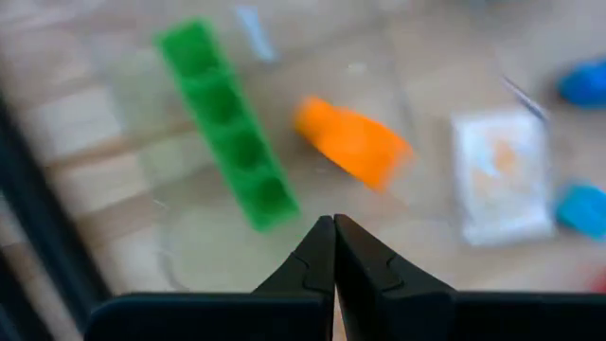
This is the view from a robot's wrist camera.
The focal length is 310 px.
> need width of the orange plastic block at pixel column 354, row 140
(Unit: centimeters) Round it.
about 3 cm
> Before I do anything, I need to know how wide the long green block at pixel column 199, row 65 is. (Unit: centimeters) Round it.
about 3 cm
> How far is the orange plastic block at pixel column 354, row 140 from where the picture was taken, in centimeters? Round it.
about 18 cm
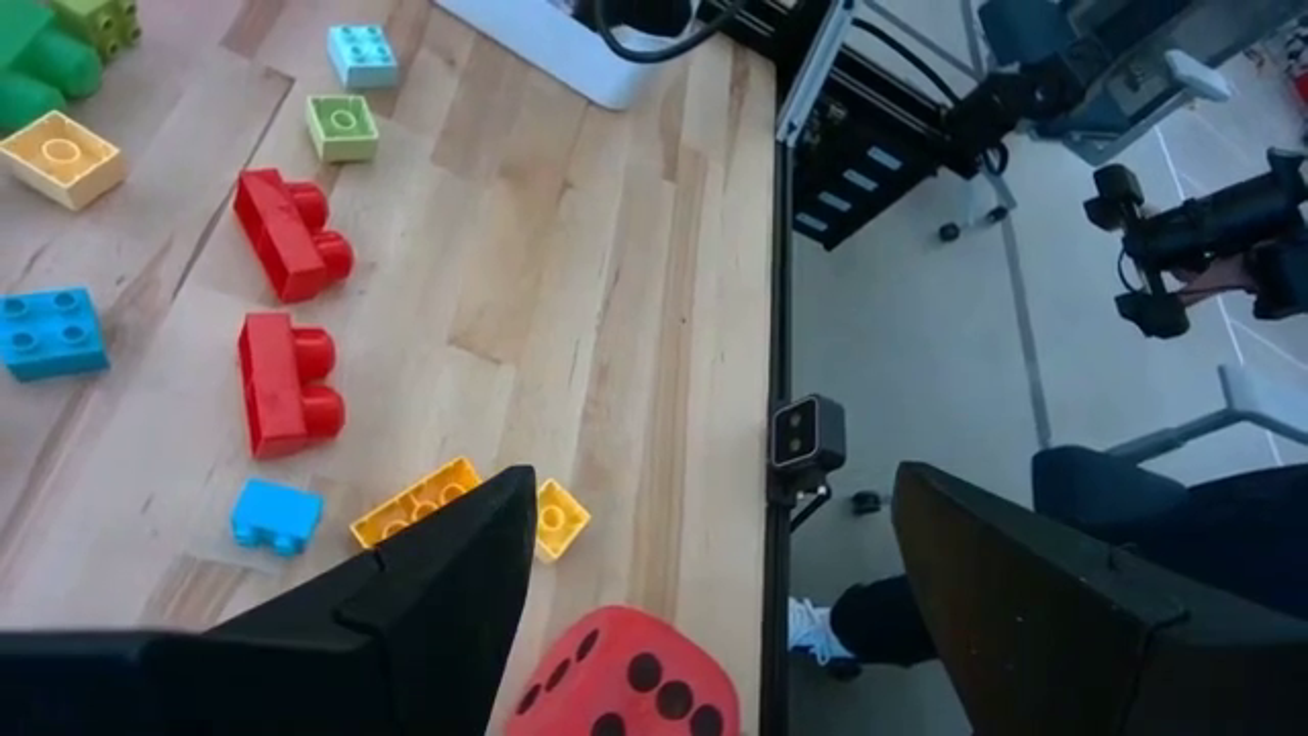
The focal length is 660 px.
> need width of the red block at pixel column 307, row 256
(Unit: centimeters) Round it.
about 4 cm
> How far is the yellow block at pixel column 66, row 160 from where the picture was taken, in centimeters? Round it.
about 31 cm
